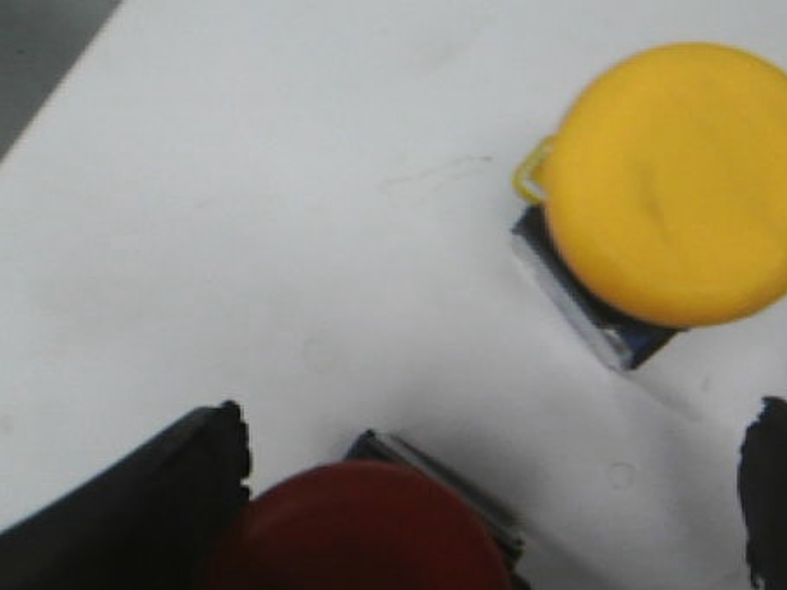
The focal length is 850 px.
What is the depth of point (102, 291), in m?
0.181
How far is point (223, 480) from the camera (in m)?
0.118
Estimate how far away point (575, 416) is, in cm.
17.8
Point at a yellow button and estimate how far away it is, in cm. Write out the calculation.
Position in the image: (689, 175)
Endpoints: (612, 305), (771, 66)
Size in pixels = √((771 - 612)² + (305 - 66)²) = 287 px
Physical size ≈ 3.8 cm
Distance from the camera = focal length × physical size / size in pixels = 850 × 3.8 / 287 = 11.3 cm
